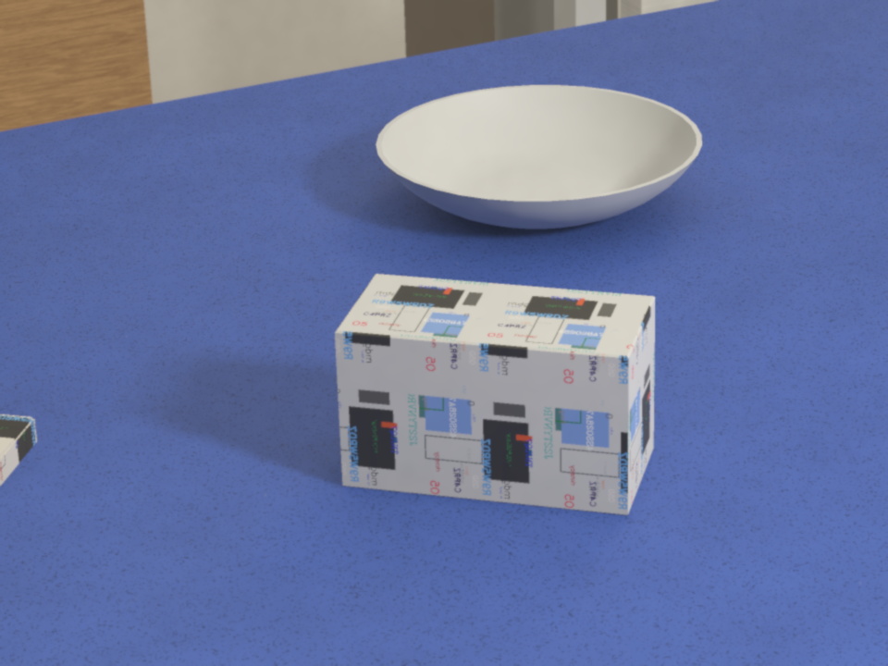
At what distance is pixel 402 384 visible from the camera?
1041 mm

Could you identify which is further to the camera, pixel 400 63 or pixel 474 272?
pixel 400 63

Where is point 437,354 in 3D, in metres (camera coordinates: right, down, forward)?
(-0.003, 0.009, 1.031)

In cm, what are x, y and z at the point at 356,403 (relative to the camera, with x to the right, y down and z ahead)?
(-3.8, 3.1, 105.1)

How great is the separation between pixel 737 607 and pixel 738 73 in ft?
2.126

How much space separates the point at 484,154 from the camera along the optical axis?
1.413 metres

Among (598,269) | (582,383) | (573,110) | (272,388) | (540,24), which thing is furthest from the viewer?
(540,24)

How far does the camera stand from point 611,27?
164.6cm

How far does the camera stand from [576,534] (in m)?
1.028

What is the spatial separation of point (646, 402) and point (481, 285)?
90 mm

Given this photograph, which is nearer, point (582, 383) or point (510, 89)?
point (582, 383)

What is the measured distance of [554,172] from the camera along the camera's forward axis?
139.5cm

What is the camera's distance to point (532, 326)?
1038mm

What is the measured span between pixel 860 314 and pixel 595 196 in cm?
15.5

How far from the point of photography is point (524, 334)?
103.0 centimetres

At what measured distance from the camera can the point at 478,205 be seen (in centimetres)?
128.5

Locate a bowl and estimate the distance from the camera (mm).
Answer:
(539, 154), 1416 mm

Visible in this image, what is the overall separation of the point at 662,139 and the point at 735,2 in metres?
0.334
